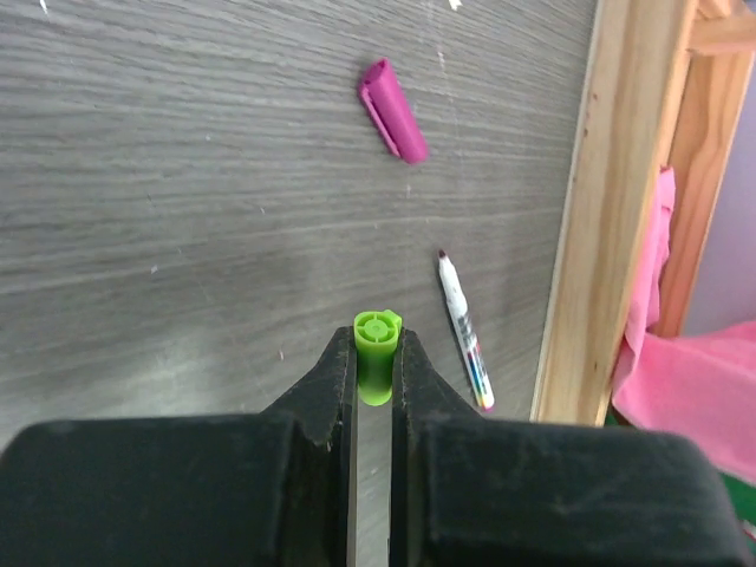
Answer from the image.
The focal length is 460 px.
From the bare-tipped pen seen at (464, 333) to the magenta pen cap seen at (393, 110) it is 13 centimetres.
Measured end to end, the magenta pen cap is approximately 4 centimetres.
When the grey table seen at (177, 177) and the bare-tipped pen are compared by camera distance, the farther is the bare-tipped pen.
